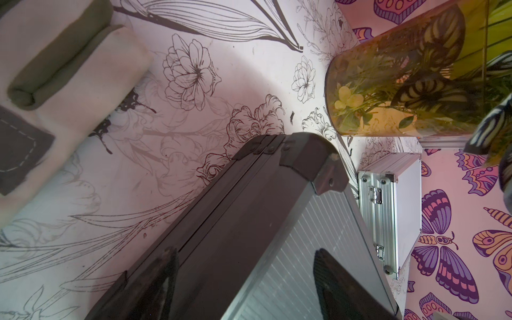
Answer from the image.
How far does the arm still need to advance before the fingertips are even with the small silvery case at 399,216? 0.206 m.
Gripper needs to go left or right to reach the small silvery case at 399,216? Pretty sure it's right.
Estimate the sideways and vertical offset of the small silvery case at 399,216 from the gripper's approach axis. The gripper should go 0.303 m right and 0.173 m down.
